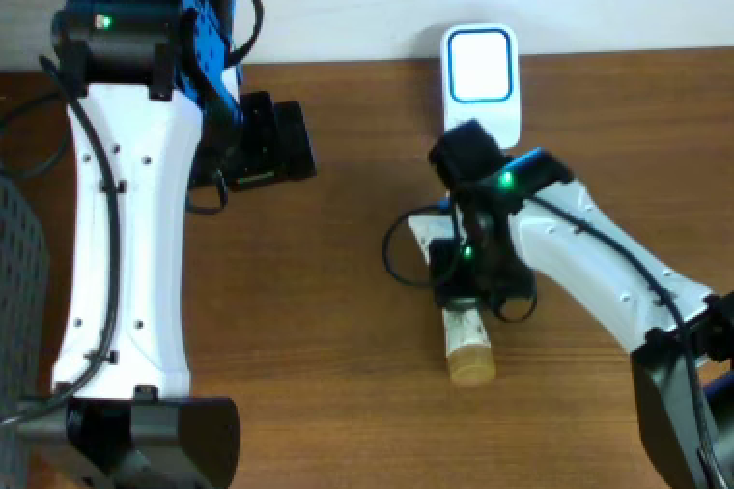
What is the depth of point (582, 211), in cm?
65.1
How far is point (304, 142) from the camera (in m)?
0.703
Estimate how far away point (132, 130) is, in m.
0.497
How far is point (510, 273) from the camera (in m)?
0.819
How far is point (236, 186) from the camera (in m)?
0.686
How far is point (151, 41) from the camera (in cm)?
49.8
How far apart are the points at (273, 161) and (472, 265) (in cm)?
22.2
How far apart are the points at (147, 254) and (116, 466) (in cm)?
14.3
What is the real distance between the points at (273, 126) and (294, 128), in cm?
2.5
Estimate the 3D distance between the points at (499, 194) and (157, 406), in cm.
31.4
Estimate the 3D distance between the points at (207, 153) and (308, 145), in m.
0.095
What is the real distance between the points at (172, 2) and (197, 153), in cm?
14.4
